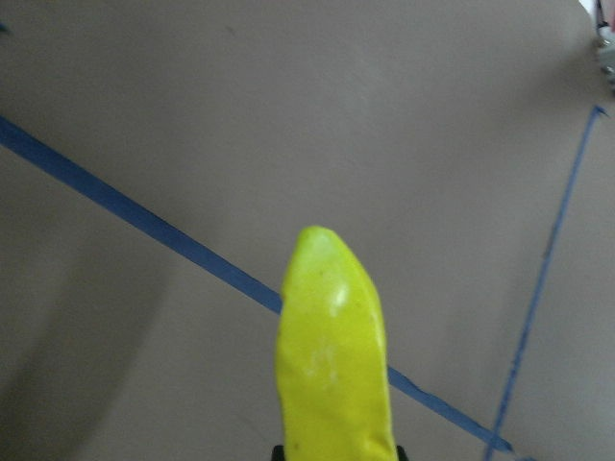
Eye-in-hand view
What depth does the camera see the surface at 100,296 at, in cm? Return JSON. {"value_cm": 20.2}
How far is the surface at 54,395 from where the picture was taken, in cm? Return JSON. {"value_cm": 19.2}
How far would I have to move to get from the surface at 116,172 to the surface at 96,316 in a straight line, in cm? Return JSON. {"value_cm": 6.6}
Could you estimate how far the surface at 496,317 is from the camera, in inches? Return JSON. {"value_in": 14.1}
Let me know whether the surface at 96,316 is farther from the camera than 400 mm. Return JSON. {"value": false}
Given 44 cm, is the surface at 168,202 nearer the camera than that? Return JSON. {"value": true}
